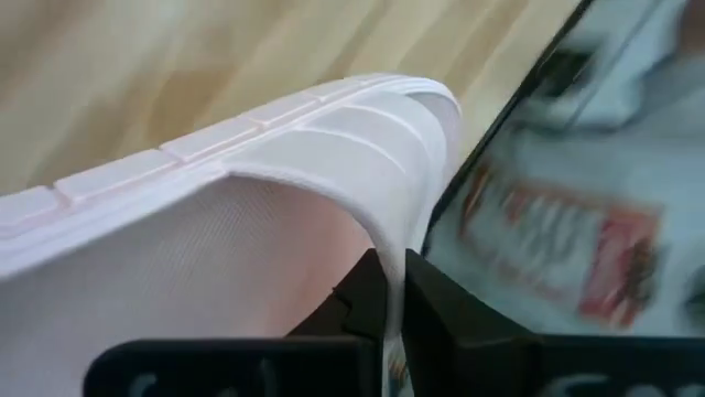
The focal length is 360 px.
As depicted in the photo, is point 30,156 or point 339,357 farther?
point 30,156

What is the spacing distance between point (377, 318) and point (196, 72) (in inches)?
9.00

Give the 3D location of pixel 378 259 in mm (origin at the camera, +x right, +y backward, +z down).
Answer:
(6, -96, 15)

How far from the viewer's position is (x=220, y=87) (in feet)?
0.81

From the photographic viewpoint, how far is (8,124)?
189mm

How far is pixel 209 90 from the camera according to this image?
0.799 feet

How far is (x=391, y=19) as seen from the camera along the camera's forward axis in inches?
12.22

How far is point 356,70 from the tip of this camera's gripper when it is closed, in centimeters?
23.9

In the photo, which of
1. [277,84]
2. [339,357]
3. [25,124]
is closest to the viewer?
[339,357]

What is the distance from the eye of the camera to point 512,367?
0.04 metres

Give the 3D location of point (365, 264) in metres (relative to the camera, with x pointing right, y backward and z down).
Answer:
(0.002, -0.093, 0.016)

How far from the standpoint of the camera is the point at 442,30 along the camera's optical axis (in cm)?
35.0

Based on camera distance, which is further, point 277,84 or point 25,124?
point 277,84

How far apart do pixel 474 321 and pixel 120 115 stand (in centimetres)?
23.8

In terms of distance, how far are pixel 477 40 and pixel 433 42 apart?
0.07 m

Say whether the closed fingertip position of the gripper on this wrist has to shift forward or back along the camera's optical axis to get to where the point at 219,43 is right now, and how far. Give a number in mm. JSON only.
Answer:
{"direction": "forward", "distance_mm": 128}

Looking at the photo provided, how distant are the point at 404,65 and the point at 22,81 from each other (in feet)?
0.91

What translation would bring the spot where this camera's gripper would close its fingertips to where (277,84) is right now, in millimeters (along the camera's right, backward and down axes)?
(-70, -161, -109)

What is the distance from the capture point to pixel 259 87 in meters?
0.26

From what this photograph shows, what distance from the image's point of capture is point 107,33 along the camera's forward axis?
200mm

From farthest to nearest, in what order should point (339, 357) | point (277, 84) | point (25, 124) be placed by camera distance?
point (277, 84) > point (25, 124) > point (339, 357)

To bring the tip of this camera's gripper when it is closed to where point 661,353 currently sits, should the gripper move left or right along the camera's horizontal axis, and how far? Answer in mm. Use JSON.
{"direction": "right", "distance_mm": 20}

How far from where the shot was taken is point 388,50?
321 mm

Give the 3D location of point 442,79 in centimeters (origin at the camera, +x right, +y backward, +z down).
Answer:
(9.1, -37.4, -12.8)

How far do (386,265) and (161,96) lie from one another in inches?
8.20

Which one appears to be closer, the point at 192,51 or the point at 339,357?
the point at 339,357
